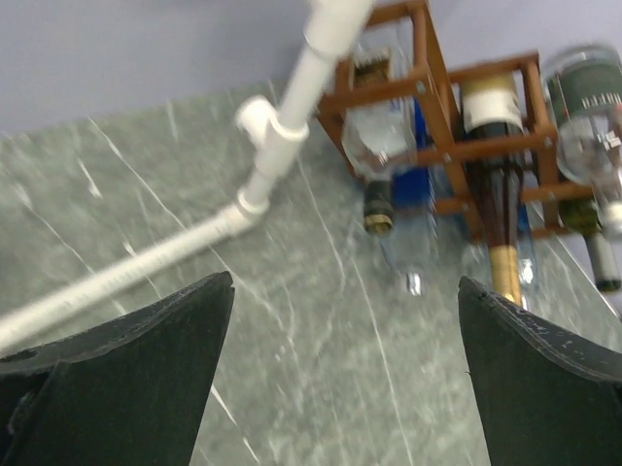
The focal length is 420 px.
(1) Laying a cloth over one half of the frame, right or left, which half leaves the part of the wine rack @ (430, 82) uncovered? Format: JSON
Solution: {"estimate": "left"}
(2) When adding a border on one side to centre the wine bottle @ (492, 120), which side gets the border, right or left? Format: JSON
Solution: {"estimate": "right"}
